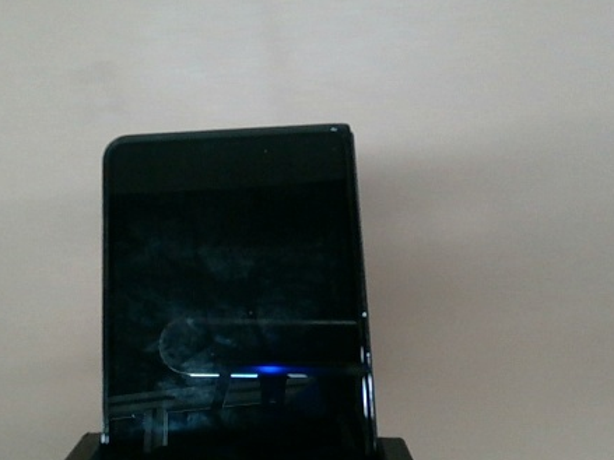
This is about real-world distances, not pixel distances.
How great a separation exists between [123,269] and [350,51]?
0.188 meters

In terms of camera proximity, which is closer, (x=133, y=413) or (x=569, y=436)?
(x=133, y=413)

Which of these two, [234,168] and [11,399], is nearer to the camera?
[234,168]

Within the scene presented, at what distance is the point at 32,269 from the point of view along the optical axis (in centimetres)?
29.9

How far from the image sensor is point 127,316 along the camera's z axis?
0.438 feet

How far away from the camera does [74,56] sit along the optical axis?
0.275 m

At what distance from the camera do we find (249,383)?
0.133m

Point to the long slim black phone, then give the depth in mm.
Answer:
(235, 308), 135 mm

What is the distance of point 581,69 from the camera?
11.11 inches

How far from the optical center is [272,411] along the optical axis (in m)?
0.133

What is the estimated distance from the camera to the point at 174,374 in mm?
133

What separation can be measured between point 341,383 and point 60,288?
0.735 feet

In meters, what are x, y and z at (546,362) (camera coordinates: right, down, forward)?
(0.138, 0.077, 0.316)

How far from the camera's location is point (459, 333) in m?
0.311

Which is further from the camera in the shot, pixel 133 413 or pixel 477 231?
pixel 477 231

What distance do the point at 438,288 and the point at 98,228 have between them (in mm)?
192

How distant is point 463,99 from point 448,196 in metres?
0.050

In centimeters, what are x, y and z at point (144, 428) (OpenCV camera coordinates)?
(-4.0, 4.9, 13.1)
